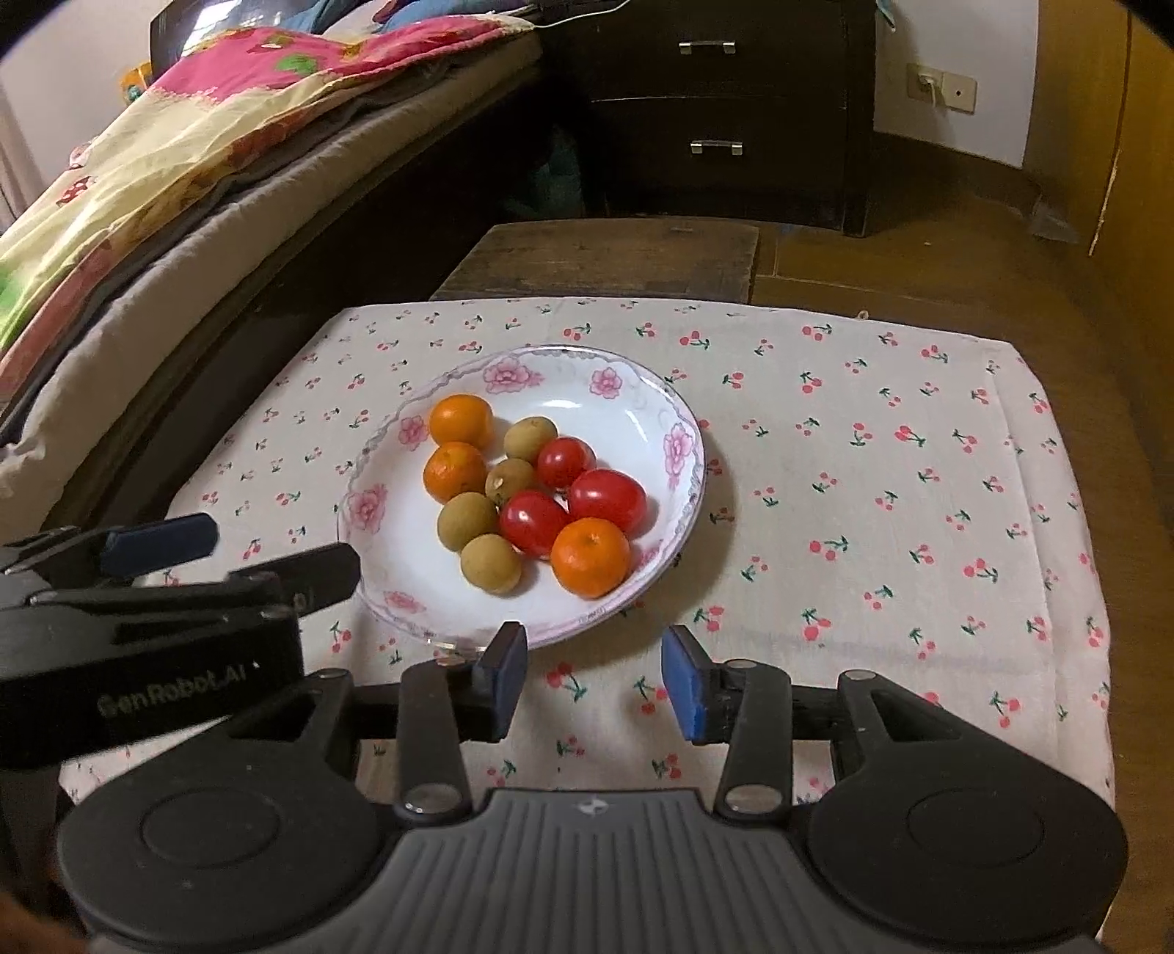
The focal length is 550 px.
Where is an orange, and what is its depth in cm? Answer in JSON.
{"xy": [588, 555], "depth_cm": 22.4}
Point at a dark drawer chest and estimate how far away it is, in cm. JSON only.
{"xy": [695, 107], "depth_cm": 74.2}
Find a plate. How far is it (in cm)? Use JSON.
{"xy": [601, 398], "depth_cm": 30.3}
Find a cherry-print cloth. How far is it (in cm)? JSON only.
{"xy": [894, 518], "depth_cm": 24.3}
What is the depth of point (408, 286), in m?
0.575
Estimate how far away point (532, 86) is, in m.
0.713
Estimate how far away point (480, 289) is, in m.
0.445
